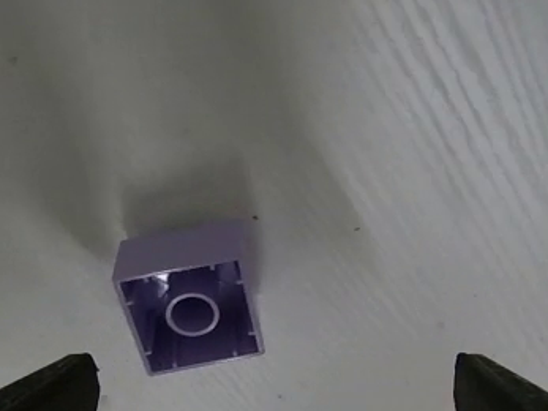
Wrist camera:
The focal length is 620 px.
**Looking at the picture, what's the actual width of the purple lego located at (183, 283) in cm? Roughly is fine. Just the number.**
3

